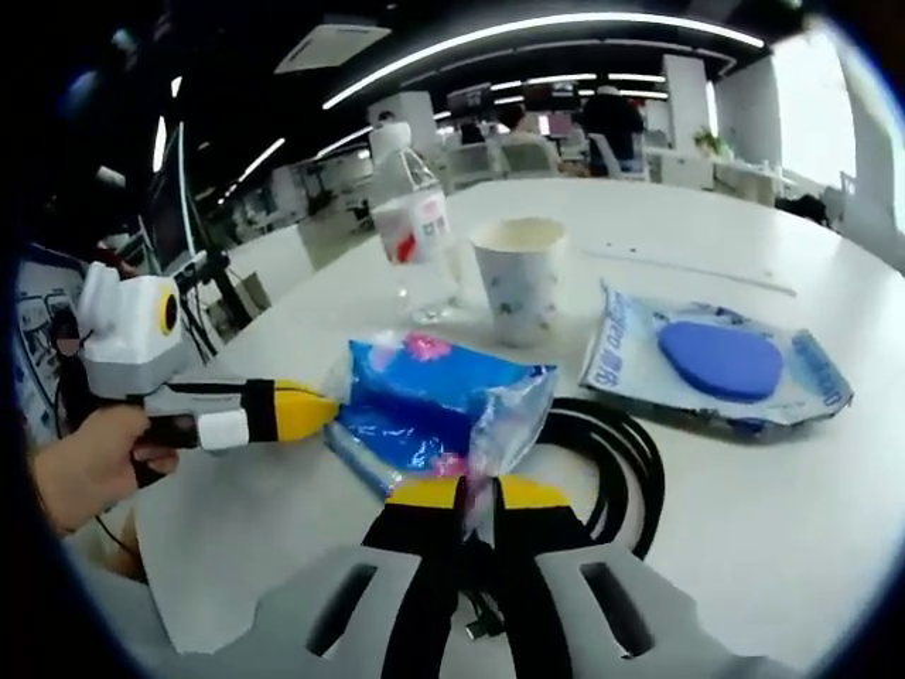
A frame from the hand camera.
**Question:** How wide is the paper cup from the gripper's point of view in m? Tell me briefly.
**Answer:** 0.050 metres, roughly.

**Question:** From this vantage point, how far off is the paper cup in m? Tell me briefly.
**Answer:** I'd say 0.177 metres.

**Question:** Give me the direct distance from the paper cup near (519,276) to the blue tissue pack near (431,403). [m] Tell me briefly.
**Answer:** Close to 0.090 metres.

